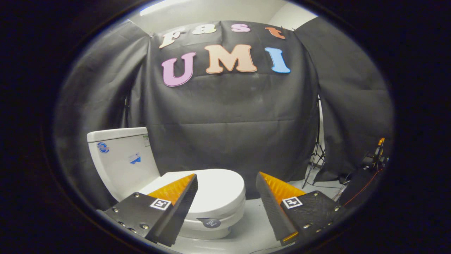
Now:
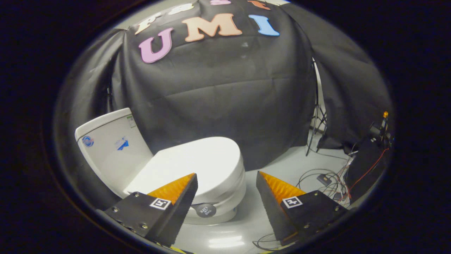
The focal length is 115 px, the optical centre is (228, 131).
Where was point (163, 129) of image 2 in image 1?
[172, 154]
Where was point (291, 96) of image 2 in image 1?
[294, 135]
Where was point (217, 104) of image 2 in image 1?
[226, 140]
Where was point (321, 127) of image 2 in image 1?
[319, 163]
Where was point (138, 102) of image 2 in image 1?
[153, 123]
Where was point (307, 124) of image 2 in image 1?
[306, 160]
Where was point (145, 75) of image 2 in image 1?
[164, 98]
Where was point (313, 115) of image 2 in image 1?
[312, 152]
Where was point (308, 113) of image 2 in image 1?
[308, 150]
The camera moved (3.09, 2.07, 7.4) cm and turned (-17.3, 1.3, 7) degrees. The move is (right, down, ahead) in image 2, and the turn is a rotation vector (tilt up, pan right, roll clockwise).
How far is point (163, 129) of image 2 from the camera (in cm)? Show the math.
Match in image 1: (172, 154)
Lens distortion: too large to triangulate
Depth by eye ~ 73.9 cm
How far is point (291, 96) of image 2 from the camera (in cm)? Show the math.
Match in image 1: (294, 135)
Lens distortion: too large to triangulate
Depth by eye ~ 65.0 cm
